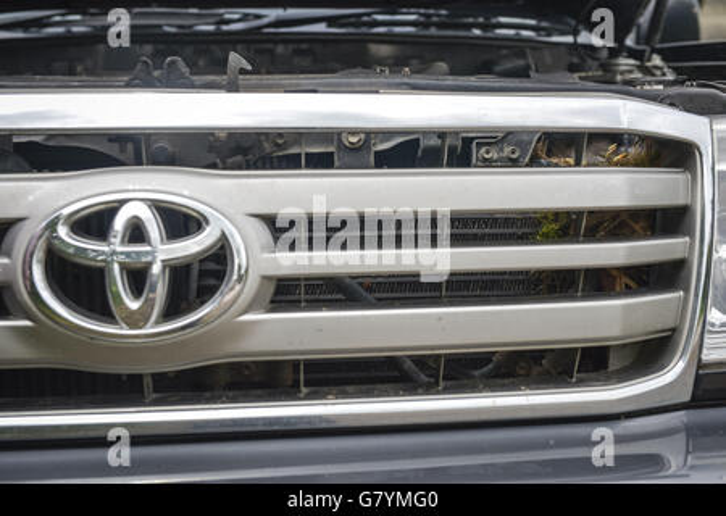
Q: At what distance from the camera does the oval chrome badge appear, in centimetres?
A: 91.9
